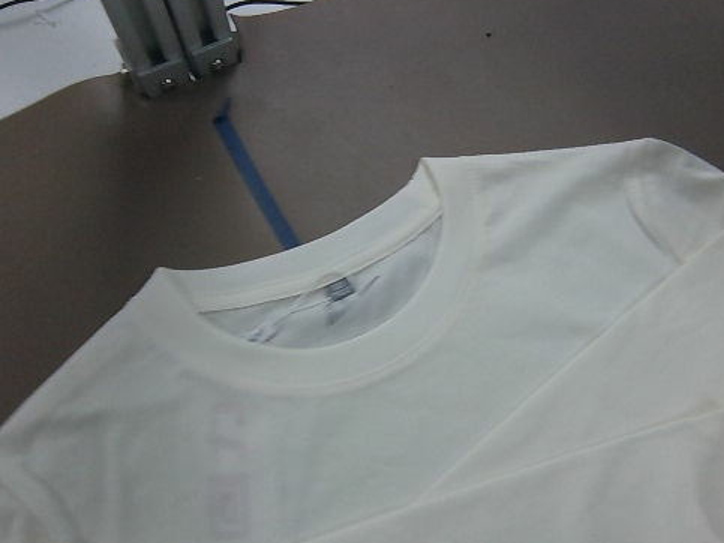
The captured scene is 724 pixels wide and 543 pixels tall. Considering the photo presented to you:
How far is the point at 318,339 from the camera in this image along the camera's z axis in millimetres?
376

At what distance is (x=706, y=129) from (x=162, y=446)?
37.2 centimetres

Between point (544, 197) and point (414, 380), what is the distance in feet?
0.450

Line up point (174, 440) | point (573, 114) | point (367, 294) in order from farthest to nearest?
point (573, 114) > point (367, 294) > point (174, 440)

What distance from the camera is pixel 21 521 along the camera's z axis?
341mm

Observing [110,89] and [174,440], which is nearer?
[174,440]

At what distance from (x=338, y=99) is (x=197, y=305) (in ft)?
0.511

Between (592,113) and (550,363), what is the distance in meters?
0.170

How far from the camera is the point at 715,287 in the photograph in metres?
0.386

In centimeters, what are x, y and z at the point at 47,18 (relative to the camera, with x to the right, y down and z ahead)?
(-26.2, -21.1, 59.9)

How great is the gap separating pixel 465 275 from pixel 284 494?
15.1 cm

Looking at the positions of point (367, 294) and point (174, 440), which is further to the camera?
point (367, 294)

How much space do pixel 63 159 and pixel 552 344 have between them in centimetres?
30.0

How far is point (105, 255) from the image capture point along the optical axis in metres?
0.397

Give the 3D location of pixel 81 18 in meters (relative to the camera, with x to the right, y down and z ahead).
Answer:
(-0.234, -0.212, 0.599)

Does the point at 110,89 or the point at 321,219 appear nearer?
the point at 321,219

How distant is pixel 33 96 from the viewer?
0.567m

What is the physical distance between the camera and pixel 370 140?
16.81 inches

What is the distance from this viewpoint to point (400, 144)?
42.5cm

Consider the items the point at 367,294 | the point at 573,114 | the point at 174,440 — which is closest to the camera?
the point at 174,440

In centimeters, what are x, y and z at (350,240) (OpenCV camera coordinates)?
(-0.7, -1.8, 39.9)

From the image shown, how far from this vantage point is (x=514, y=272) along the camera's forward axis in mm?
391

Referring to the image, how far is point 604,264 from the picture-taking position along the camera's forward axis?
393mm
